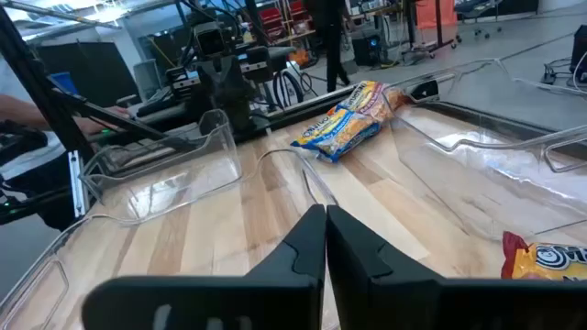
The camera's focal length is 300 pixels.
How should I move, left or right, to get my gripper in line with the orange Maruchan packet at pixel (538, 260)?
right
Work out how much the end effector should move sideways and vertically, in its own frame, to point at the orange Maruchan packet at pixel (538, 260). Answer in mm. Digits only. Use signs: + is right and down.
[165, 85]
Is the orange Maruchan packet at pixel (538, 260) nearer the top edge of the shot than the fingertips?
no
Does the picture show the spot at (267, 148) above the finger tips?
yes
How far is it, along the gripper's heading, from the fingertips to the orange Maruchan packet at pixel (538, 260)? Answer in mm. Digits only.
83
